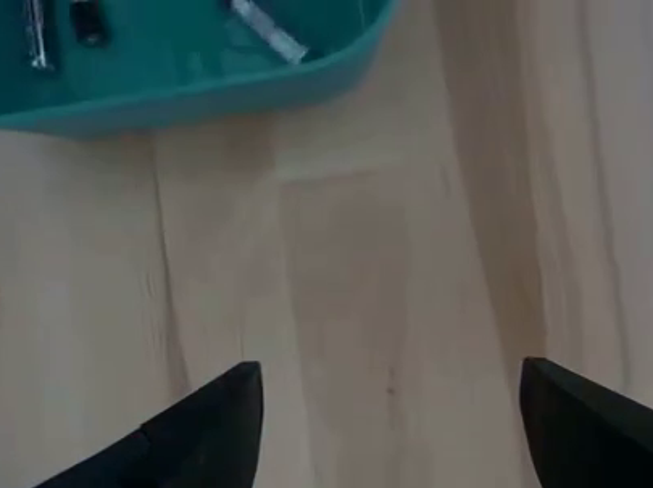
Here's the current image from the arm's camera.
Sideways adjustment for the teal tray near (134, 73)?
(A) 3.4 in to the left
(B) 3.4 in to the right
(A) 3.4 in to the left
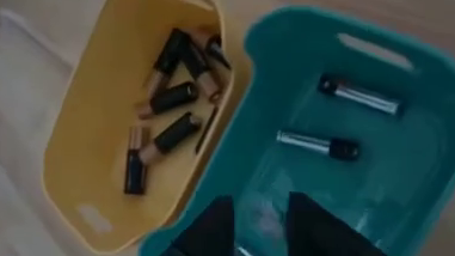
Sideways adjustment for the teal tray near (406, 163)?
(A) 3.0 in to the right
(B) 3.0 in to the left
(A) 3.0 in to the right
